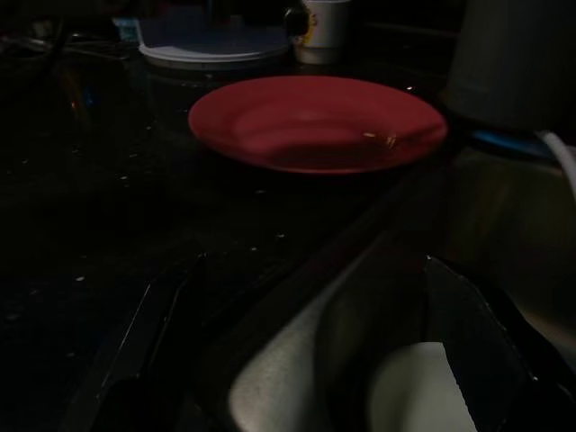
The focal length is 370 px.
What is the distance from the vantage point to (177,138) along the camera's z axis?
0.310m

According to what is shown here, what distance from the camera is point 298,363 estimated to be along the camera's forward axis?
181 mm

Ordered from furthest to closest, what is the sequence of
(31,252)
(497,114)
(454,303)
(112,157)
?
(497,114), (112,157), (31,252), (454,303)

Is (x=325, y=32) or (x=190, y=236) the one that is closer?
(x=190, y=236)

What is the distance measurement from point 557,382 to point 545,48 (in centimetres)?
33.4

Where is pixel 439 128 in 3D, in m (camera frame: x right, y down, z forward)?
(0.125, -0.069, 0.299)

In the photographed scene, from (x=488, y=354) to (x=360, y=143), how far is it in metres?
0.248

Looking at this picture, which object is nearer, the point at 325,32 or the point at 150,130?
the point at 150,130

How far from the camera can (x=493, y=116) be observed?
1.117 ft

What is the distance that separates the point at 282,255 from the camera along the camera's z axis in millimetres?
200

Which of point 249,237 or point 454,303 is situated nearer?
point 454,303

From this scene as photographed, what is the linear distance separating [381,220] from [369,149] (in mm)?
63

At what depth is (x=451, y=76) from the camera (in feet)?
1.224

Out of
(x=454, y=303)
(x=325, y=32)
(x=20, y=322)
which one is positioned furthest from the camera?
(x=325, y=32)

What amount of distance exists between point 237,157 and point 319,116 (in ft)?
0.414

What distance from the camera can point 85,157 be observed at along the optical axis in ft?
0.911

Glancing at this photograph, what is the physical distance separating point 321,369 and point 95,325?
0.383 ft

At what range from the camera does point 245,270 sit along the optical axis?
0.189m

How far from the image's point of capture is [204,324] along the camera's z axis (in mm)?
161

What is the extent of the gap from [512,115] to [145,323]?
14.53 inches

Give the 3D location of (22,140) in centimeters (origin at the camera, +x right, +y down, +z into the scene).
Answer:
(-21.8, -5.8, 29.7)

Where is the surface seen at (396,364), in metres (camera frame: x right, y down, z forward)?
(0.102, 0.143, 0.340)

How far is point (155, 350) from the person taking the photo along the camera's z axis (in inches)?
2.71
